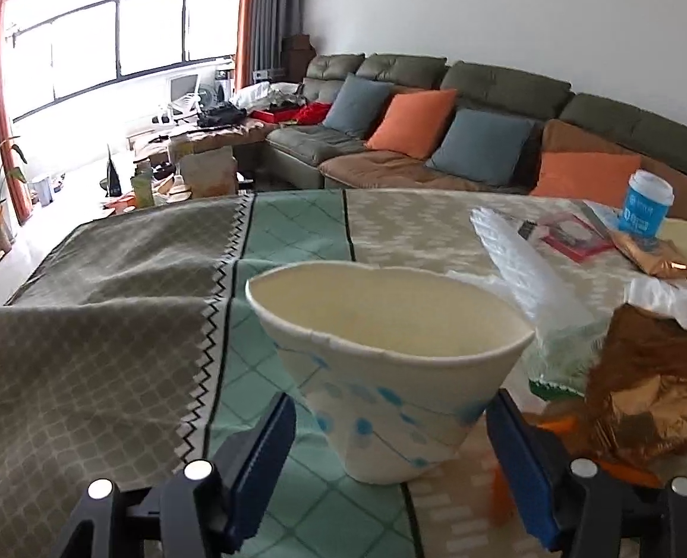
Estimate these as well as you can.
**Could you check if pixel (x=441, y=496) is closer to the camera than 5 centimetres?**
No.

**Compared with pixel (x=180, y=480), is pixel (x=333, y=40) farther from the camera?**
Yes.

**Pixel (x=498, y=470) or pixel (x=405, y=221), farther from camera?**
Pixel (x=405, y=221).

**Which is the more faraway one, pixel (x=460, y=31) or pixel (x=519, y=191)?**
Pixel (x=460, y=31).

